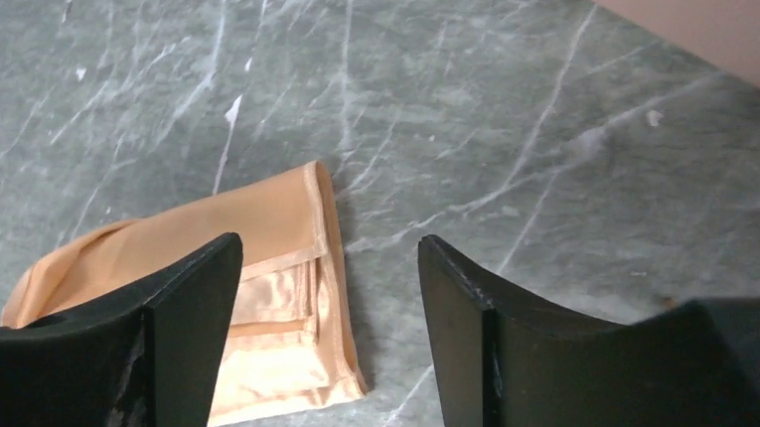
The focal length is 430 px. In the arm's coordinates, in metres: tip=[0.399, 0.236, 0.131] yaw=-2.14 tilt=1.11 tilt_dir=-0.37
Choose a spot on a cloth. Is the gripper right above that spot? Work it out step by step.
Cloth: at (290, 372)
Going straight down, the gripper lands at: (414, 258)
Gap right in the image ≈ -0.076 m
Gap up in the image ≈ -0.068 m
Image right, in the arm's axes = (cos(yaw), sin(yaw)) = (cos(-2.14), sin(-2.14)) = (-0.539, -0.842)
Image up, in the arm's axes = (-sin(yaw), cos(yaw)) = (0.842, -0.539)
Move = gap right × image right + gap up × image up = -0.076 × (-0.539, -0.842) + (-0.068) × (0.842, -0.539) = (-0.016, 0.101) m
Goal = tip + move = (0.399, 0.236) + (-0.016, 0.101) = (0.383, 0.337) m
Length of the move = √((-0.016)² + 0.101²) = 0.102 m
Lined up (within 0.02 m)? 0.102 ≥ 0.02, so no
